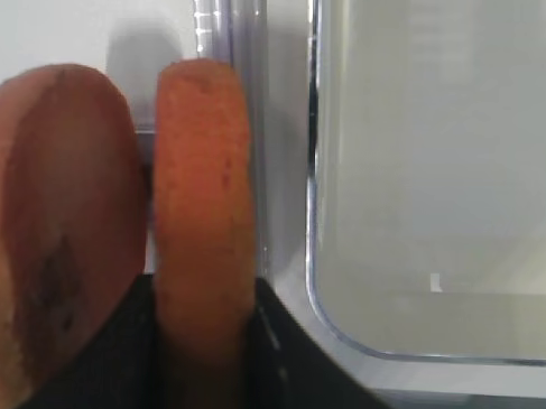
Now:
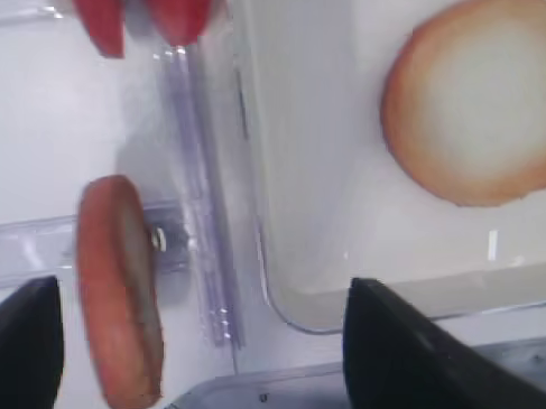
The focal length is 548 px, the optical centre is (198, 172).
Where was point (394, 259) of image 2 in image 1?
[531, 262]
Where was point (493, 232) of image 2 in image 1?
out of view
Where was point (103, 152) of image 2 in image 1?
[90, 39]
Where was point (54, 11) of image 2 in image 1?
out of view
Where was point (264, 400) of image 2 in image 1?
hidden
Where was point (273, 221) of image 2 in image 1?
[340, 177]
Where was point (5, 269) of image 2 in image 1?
out of view
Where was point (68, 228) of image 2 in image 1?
hidden
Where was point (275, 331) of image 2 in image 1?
[322, 337]
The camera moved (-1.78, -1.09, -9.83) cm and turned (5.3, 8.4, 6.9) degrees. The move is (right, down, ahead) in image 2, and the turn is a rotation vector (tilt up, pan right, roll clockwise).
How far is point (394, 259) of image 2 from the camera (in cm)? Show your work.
Same point in image 1: (531, 262)
Lens distortion: small
Without the rotation = (531, 262) rotated by (-5.3, -8.4, -6.9) degrees = (444, 272)
Shift in x = 444 - 394 = 50 px
Pixels from centre = 444 - 198 = 246 px
Depth = (focal length · move right - pixels from centre · move ahead) / shift = (548 · (-1.78) - 246 · (-9.83)) / 50 = (-975.44 - (-2418.18)) / 50 = 1442.74 / 50 = 28.9 cm
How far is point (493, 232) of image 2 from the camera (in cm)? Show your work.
Same point in image 1: out of view, so can't triangulate
Depth by eye ≈ 28.8 cm
